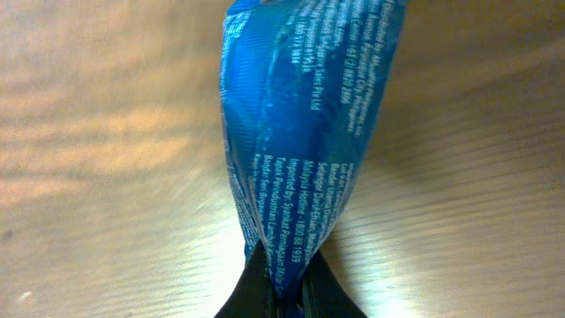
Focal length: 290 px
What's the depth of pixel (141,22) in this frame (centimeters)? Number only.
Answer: 14.7
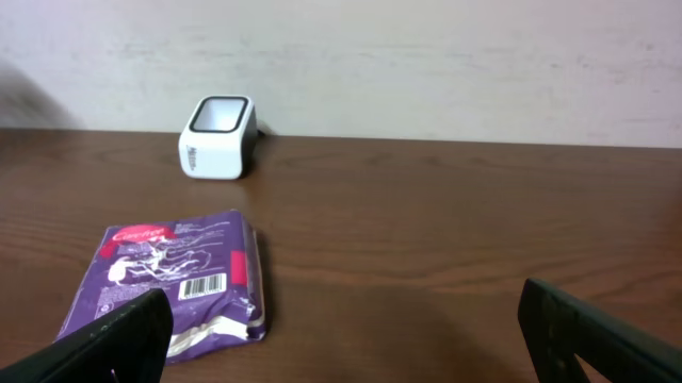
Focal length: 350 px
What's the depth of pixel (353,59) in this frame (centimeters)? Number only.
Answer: 54.3
